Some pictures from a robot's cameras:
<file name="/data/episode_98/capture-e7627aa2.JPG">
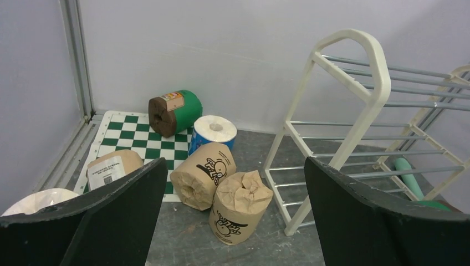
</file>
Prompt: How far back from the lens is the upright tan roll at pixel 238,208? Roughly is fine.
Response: 43 cm

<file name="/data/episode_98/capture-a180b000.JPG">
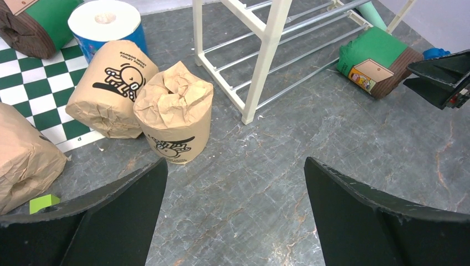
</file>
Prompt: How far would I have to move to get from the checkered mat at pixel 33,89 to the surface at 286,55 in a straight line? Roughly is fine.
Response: 52 cm

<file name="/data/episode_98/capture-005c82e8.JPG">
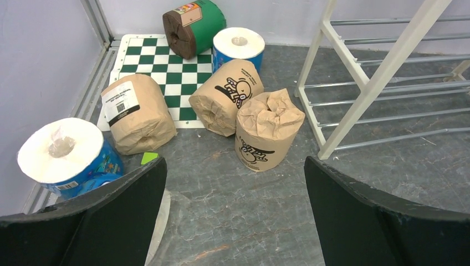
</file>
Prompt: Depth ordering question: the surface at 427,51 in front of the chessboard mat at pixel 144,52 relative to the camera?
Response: No

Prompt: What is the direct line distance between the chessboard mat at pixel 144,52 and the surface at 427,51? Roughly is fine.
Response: 85 cm

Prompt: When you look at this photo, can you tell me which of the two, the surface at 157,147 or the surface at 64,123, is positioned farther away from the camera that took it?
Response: The surface at 157,147

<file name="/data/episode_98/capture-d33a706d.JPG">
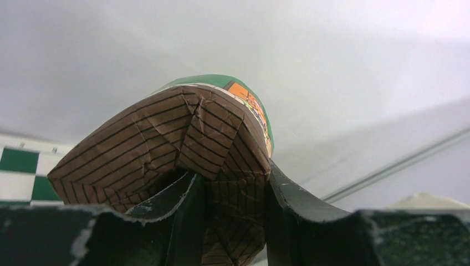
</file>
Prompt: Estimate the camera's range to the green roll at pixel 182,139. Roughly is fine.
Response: 11 cm

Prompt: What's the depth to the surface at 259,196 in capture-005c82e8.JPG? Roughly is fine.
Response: 43 cm

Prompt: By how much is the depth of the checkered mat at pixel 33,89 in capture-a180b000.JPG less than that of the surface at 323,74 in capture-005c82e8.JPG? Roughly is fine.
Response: 20 cm

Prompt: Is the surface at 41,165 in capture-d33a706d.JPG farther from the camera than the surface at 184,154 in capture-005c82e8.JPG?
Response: No

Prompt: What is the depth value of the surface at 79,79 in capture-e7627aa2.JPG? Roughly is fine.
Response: 66 cm

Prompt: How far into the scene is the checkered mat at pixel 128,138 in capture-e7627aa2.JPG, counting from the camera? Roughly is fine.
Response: 66 cm

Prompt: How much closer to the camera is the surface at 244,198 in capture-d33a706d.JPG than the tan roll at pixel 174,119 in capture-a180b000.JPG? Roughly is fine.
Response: 19 cm

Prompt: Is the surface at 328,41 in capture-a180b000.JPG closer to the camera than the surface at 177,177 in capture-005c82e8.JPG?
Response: No

